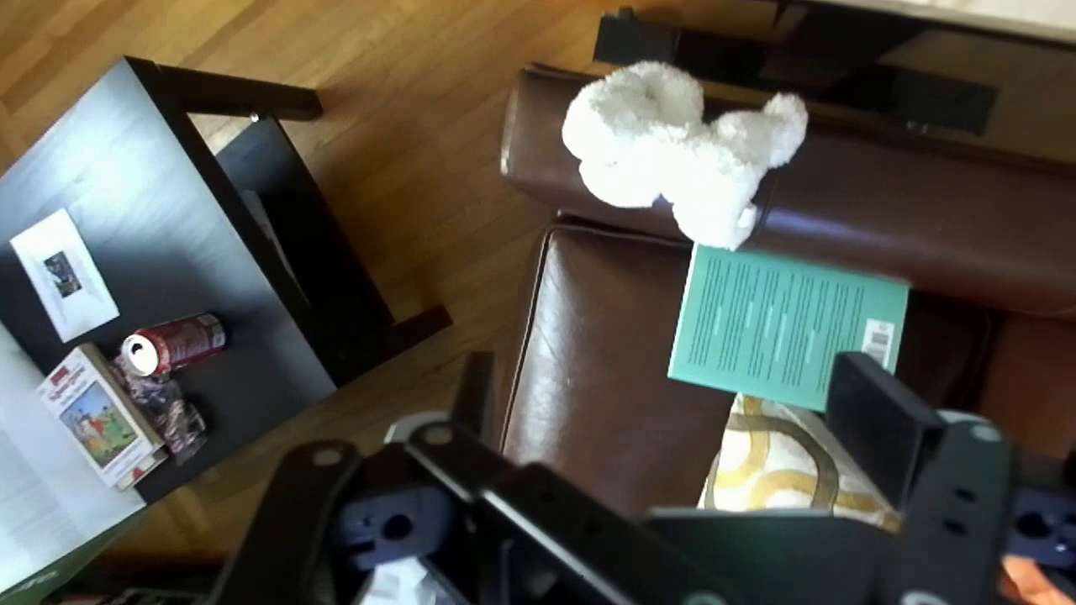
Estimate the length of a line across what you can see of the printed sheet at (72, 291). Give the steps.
Real size ≈ 17.5 cm
Endpoints: (37, 222), (91, 329)
Apparent size = sqrt((91 - 37)^2 + (329 - 222)^2) = 120 px
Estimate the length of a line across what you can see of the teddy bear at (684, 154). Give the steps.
Real size ≈ 16.5 cm
Endpoints: (562, 125), (765, 174)
Apparent size = sqrt((765 - 562)^2 + (174 - 125)^2) = 209 px
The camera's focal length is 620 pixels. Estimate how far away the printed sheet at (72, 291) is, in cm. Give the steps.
Distance from the camera = focal length * real size / apparent size = 620 * 17.5 / 120 = 90.4 cm
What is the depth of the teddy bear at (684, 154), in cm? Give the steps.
Distance from the camera = focal length * real size / apparent size = 620 * 16.5 / 209 = 48.9 cm
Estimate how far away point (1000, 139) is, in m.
0.969
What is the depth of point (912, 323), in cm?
71.5
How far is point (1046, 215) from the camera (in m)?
0.494
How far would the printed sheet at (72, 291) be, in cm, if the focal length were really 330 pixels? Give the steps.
Distance from the camera = focal length * real size / apparent size = 330 * 17.5 / 120 = 48.1 cm
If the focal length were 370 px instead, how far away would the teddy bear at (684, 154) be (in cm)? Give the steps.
Distance from the camera = focal length * real size / apparent size = 370 * 16.5 / 209 = 29.2 cm
